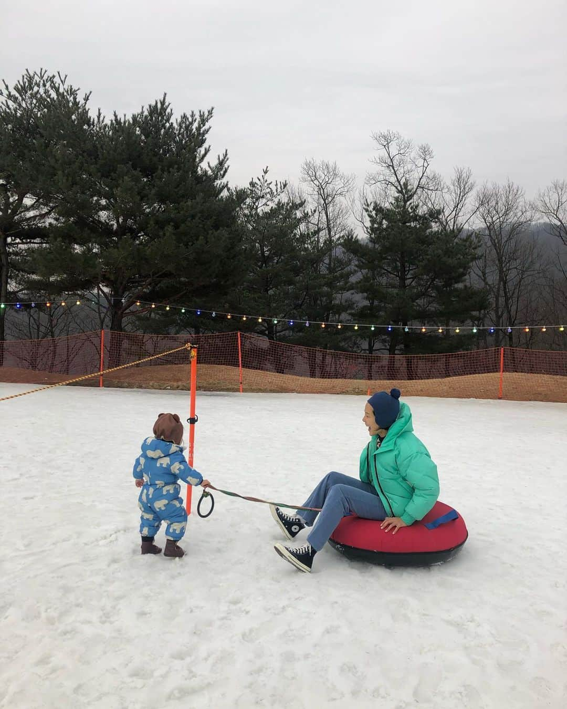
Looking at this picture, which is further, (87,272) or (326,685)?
(87,272)

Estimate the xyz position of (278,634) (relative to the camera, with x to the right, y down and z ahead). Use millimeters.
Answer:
(-26, 1455, 2670)

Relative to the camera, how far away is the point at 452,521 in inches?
140

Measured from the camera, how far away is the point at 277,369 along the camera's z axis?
21.7m

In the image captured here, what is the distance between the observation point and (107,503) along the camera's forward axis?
14.9 ft

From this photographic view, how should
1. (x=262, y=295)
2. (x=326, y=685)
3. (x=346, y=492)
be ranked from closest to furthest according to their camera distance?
(x=326, y=685) → (x=346, y=492) → (x=262, y=295)

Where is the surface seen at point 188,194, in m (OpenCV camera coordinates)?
(-3.04, -5.15, 16.48)

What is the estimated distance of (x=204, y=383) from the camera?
612 inches

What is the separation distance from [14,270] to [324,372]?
42.5 feet

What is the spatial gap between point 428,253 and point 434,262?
606mm

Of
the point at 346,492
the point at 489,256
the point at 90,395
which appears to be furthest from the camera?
the point at 489,256

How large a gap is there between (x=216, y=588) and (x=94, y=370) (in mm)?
17326

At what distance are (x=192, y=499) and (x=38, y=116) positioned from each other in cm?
1626

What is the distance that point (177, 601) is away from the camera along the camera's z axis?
298 centimetres

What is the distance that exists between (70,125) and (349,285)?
1359 centimetres

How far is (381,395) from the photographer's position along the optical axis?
3.46m

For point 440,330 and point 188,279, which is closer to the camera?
point 188,279

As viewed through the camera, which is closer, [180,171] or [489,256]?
[180,171]

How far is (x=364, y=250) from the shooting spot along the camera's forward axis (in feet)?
76.1

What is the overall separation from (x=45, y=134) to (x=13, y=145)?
2199 millimetres

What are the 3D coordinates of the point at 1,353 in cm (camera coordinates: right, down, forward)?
(-1040, -5, 1891)

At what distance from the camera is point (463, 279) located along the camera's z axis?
22922 mm

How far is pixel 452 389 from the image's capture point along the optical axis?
50.1 feet
